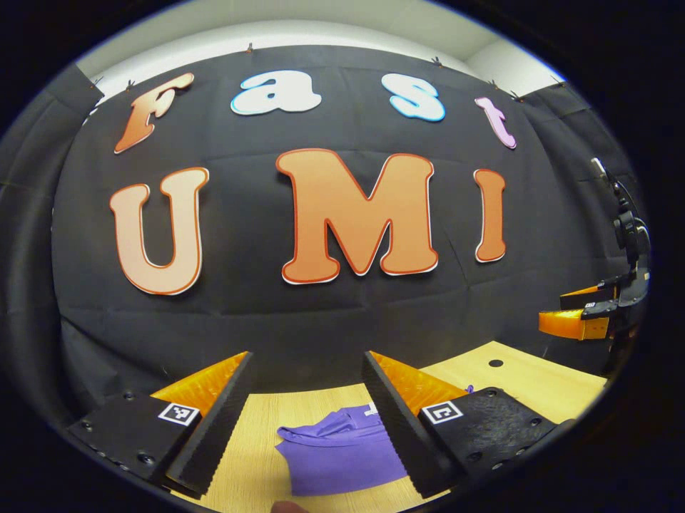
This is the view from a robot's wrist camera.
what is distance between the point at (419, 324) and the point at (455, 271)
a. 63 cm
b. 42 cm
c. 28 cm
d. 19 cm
d.
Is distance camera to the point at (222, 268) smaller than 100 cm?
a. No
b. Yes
b.
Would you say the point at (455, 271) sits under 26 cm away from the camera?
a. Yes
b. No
b.
